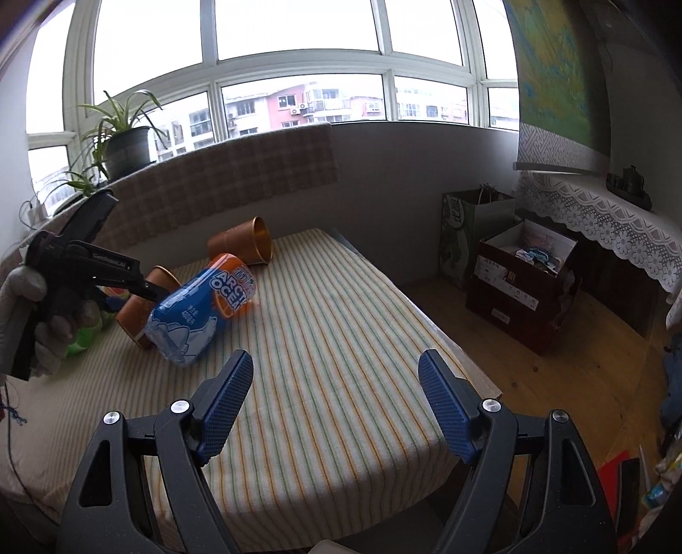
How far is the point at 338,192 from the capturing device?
0.51 m

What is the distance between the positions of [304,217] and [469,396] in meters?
0.48

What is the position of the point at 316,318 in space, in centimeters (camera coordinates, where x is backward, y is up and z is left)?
(-26.7, -3.5, 2.1)

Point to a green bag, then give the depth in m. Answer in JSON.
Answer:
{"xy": [460, 230], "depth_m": 0.592}

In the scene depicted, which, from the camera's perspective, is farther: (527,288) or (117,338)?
(527,288)

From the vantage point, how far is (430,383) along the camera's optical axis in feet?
0.32

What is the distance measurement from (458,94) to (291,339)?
182.6cm

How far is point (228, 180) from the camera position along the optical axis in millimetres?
420

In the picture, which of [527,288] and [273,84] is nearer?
[527,288]

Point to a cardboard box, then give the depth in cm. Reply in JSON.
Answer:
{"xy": [520, 289], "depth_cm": 43.0}

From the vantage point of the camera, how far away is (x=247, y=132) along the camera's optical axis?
1.01 meters

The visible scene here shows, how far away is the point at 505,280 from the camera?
17.90 inches

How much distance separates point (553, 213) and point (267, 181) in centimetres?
84.6

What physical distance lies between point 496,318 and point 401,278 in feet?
0.90

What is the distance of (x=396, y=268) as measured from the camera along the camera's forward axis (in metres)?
0.67

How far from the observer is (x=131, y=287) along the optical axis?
19.6 centimetres

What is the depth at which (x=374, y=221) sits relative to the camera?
57.5 centimetres

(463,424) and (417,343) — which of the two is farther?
(417,343)

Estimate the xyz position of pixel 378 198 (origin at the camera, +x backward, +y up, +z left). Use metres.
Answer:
(-0.548, 0.187, -0.092)
